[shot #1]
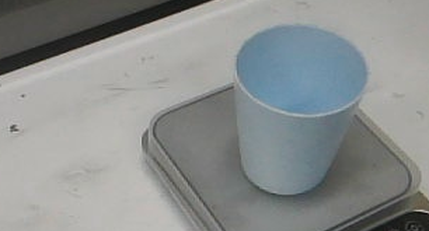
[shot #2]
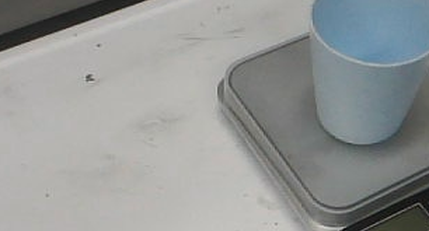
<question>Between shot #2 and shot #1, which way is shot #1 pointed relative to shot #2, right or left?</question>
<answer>Right.</answer>
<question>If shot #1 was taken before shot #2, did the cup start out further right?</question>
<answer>No.</answer>
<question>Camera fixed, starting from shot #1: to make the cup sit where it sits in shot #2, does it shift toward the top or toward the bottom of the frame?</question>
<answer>Toward the top.</answer>
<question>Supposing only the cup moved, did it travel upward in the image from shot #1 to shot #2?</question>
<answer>Yes.</answer>
